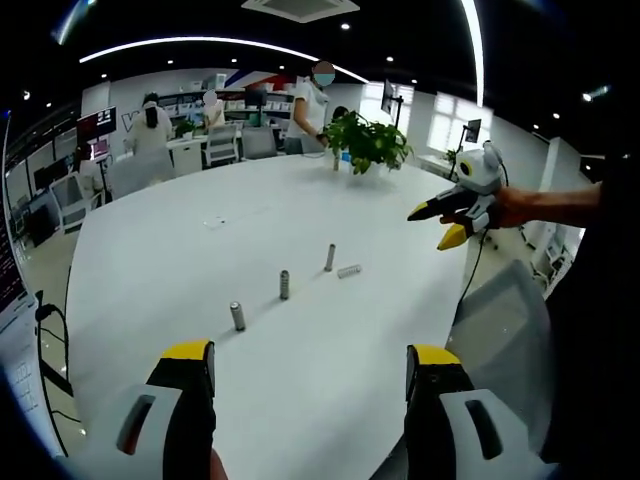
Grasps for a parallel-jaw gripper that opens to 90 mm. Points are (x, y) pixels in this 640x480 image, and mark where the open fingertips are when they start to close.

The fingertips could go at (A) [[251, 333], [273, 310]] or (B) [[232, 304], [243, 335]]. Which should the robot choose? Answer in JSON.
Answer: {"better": "B", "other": "misses"}

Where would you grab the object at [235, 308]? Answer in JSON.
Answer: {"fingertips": [[230, 335], [246, 304]]}

